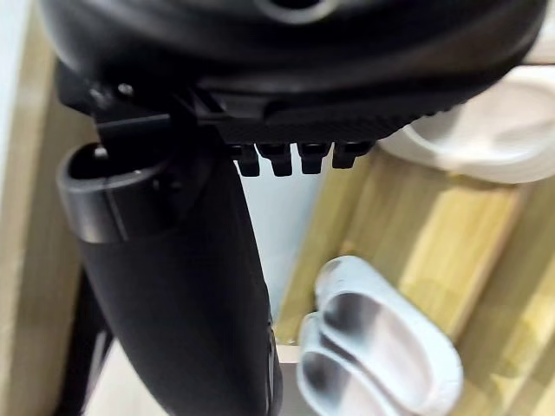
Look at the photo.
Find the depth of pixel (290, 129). Close to 63 mm.
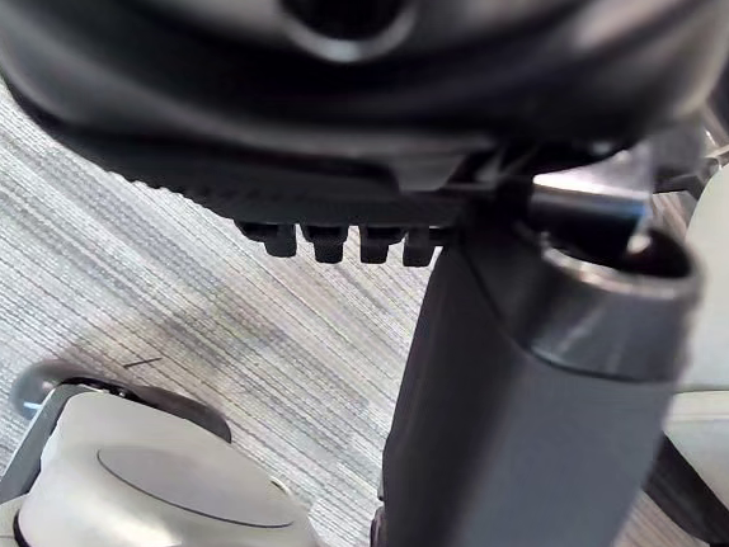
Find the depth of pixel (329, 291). Close to 463 mm.
